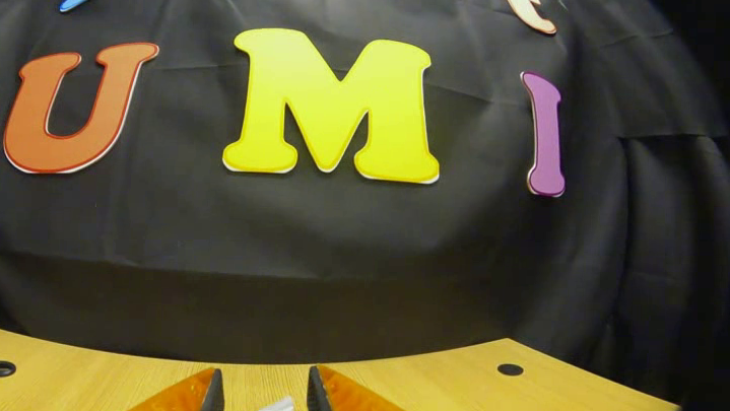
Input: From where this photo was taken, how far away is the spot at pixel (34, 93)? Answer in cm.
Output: 31.2 cm.
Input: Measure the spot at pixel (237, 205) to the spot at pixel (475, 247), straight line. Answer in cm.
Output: 41.4 cm.
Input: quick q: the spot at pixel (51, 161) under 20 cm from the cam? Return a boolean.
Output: False
